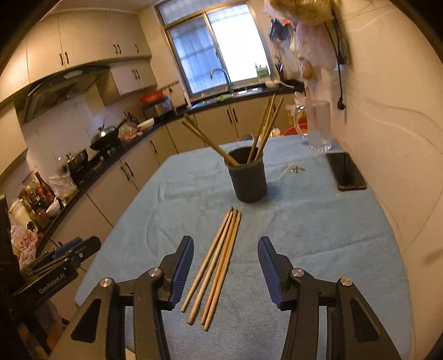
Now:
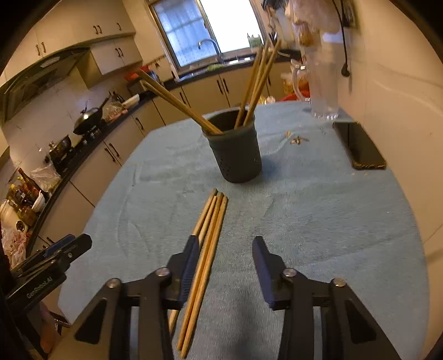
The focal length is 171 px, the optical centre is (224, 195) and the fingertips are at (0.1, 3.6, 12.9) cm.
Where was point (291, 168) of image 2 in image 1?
[289, 191]
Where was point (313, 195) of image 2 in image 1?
[305, 211]
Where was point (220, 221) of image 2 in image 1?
[236, 230]
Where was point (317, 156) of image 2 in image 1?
[310, 182]
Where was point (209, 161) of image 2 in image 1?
[225, 185]
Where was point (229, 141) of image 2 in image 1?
[242, 171]
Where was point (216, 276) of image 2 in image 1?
[233, 266]
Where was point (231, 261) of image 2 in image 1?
[244, 256]
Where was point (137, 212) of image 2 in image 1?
[164, 223]
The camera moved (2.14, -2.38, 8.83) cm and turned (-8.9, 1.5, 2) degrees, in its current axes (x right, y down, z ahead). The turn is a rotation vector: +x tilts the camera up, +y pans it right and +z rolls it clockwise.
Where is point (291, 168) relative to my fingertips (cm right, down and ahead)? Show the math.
Same point in image 1: (289, 191)
Lens distortion: small
Without the rotation = (289, 191) rotated by (8.9, -1.5, -2) degrees = (284, 162)
Disparity in x = 284 - 291 = -7 px, too small to triangulate
Depth by eye ≈ 27.4 cm
Right of the camera ≈ 11.4 cm
Down from the camera ≈ -4.7 cm
Offset = (right, down, depth) - fingertips = (11.4, -4.7, 27.4) - (0.1, 3.6, 12.9) = (11.3, -8.3, 14.5) cm
Is that point where the fingertips would close? no
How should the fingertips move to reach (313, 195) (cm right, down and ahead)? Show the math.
Same point in image 1: (305, 211)
Lens distortion: significant, but it mostly cancels in the depth
Without the rotation = (305, 211) rotated by (8.9, -1.5, -2) degrees = (300, 182)
Disparity in x = 300 - 313 = -13 px
Pixels from centre = 300 - 224 = 76 px
Depth = (focal length × move right - pixels from centre × move ahead) / disparity = (171 × 2.14 - 76 × 8.83) / (-13) = (365.94 - 671.08) / (-13) = -305.14 / (-13) = 23.5 cm
Right of the camera ≈ 13.5 cm
Down from the camera ≈ 0.1 cm
Offset = (right, down, depth) - fingertips = (13.5, 0.1, 23.5) - (0.1, 3.6, 12.9) = (13.4, -3.5, 10.6) cm
Is that point where the fingertips would close? no
